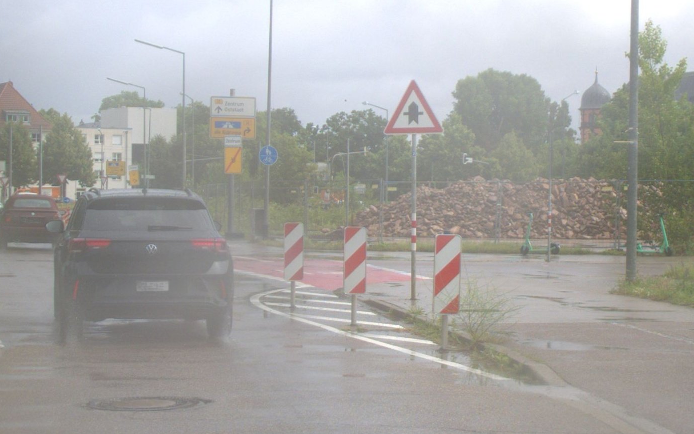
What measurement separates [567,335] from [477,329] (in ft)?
7.94

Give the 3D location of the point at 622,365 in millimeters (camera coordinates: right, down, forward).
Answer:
(2284, 1218, 14308)

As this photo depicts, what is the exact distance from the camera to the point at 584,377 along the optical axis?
13.8 metres

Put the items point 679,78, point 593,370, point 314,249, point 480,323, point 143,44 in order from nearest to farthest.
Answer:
point 593,370, point 480,323, point 314,249, point 679,78, point 143,44

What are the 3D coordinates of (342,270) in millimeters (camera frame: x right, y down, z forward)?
(-49, 604, 19444)

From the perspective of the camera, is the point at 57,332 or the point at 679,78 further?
the point at 679,78

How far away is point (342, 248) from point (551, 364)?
17.7ft

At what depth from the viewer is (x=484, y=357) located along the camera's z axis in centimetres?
1624

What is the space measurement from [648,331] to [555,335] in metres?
1.42

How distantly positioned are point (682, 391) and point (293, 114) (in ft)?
35.1

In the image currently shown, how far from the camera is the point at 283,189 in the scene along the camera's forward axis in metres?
22.6

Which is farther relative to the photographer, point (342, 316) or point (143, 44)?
point (143, 44)

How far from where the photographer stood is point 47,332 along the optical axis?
16431mm

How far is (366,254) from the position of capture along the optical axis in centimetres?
1943

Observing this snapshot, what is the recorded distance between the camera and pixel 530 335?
16223 mm

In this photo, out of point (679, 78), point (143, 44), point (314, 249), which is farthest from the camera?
point (143, 44)

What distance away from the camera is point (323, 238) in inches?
891

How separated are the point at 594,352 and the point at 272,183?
25.4ft

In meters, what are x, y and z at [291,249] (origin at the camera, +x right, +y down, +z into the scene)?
(-0.72, 0.42, 22.54)

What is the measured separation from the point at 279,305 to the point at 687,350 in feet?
25.7

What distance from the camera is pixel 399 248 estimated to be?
1939 cm

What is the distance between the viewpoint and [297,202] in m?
19.4
